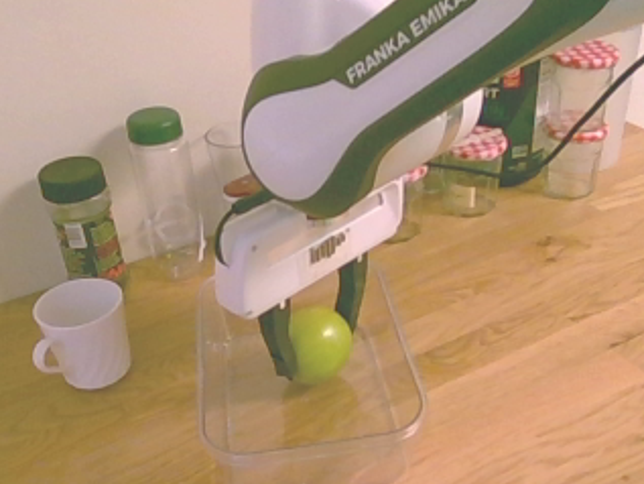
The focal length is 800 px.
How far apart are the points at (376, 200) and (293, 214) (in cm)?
10.4
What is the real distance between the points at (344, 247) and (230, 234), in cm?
12.4
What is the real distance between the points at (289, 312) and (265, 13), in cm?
24.3
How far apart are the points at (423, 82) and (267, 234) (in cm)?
23.1
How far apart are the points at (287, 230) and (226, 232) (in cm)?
5.2
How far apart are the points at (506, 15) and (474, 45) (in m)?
0.02
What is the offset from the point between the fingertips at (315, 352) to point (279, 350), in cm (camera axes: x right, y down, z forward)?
-3.1, -0.4, -4.6
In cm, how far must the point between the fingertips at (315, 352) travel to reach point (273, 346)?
5.6
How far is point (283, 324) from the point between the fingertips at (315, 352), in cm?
8.2
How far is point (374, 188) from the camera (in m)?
0.49
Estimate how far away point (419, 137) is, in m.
0.50
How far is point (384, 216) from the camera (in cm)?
71.7
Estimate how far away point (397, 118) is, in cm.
42.6
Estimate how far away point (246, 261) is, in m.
0.61
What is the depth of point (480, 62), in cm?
38.9
